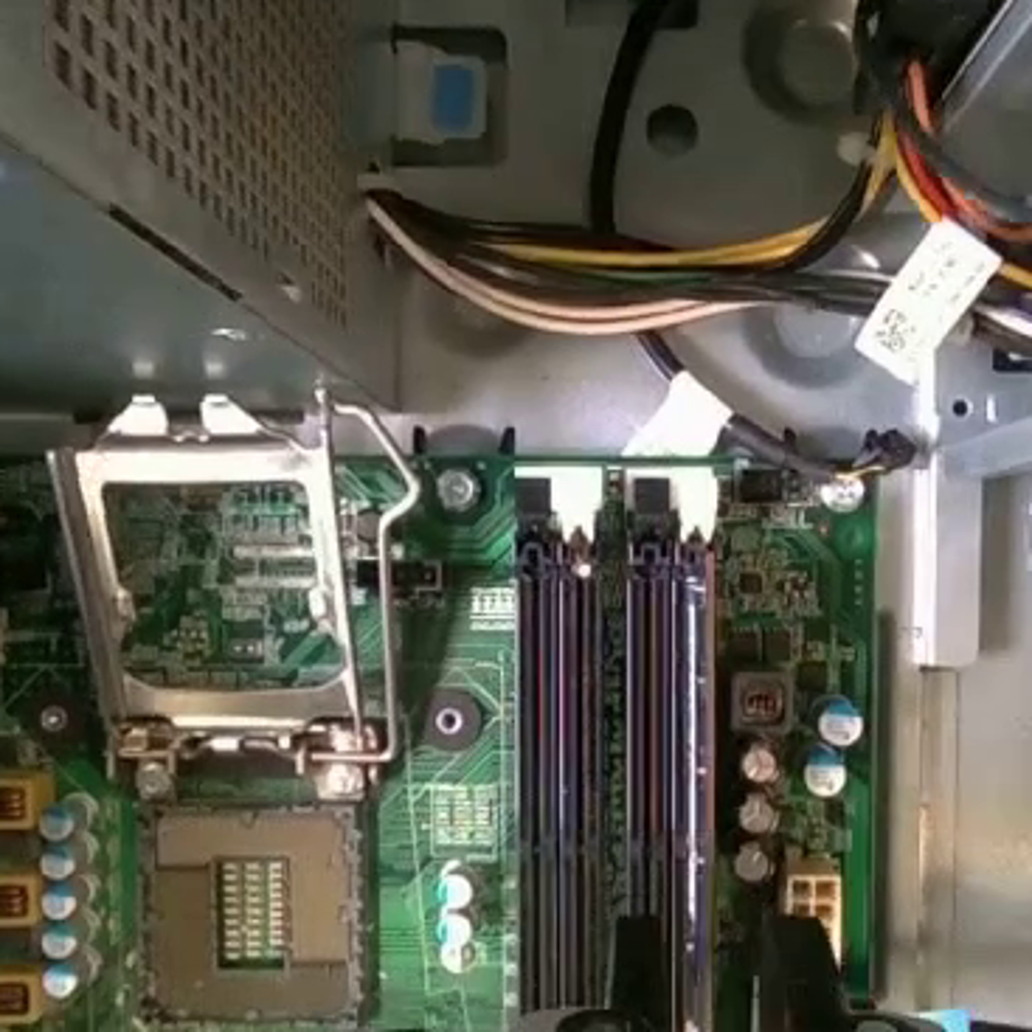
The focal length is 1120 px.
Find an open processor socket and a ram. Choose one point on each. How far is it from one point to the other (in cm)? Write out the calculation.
Open processor socket: at (248, 901), depth ≈ 21.0 cm
Ram: at (690, 777), depth ≈ 19.8 cm
Difference across the image ≈ 8.7 cm
Depth difference = 21.0 − 19.8 = 1.2 cm
Straight-line distance = √(difference across the image² + depth difference²) = √(8.7² + 1.2²) = 8.8 cm
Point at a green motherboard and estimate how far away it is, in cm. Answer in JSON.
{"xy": [462, 777], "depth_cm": 21.0}
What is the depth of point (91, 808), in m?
0.208
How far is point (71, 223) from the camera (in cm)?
9.3
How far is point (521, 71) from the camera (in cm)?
21.3
